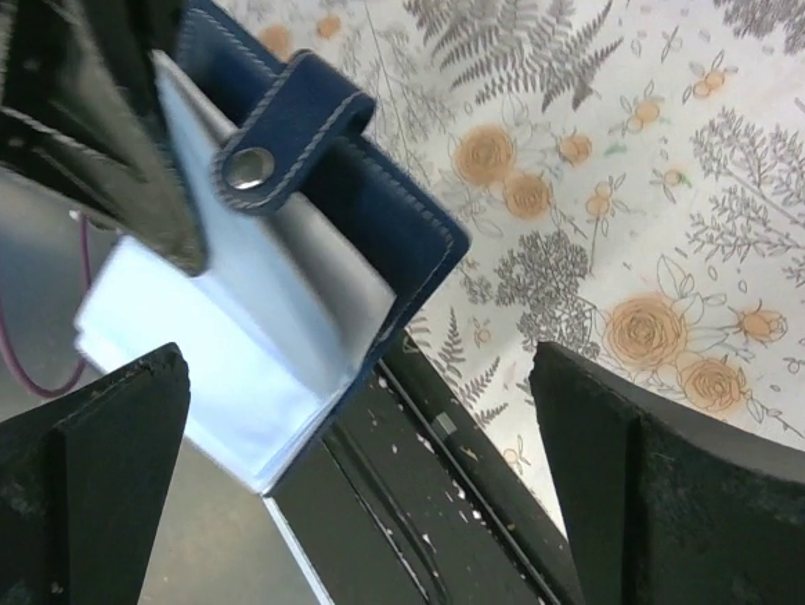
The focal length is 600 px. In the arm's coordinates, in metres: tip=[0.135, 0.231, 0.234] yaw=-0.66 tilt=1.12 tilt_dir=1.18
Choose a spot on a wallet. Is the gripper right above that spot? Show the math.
Wallet: at (334, 244)
Going straight down, the gripper lands at: (365, 353)
Offset right in the picture: about 0.000 m
Offset up in the picture: about 0.025 m
Picture right, in the arm's axes = (cos(yaw), sin(yaw)) = (cos(-0.66), sin(-0.66)) = (0.790, -0.613)
Picture up, in the arm's axes = (-sin(yaw), cos(yaw)) = (0.613, 0.790)
Move = offset right * picture right + offset up * picture up = 0.000 * (0.790, -0.613) + 0.025 * (0.613, 0.790) = (0.015, 0.020) m
Target = tip + move = (0.135, 0.231) + (0.015, 0.020) = (0.150, 0.251) m
Length of the move = sqrt(0.015^2 + 0.020^2) = 0.025 m
Lined up (within 0.02 m)? 0.025 >= 0.02, so no
